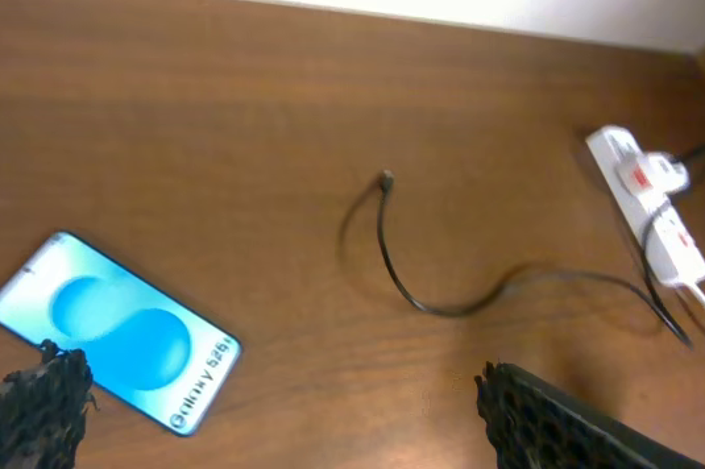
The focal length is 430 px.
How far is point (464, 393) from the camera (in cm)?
36.3
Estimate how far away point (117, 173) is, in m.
0.349
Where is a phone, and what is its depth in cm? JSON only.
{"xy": [74, 302], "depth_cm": 29.3}
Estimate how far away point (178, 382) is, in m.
0.292
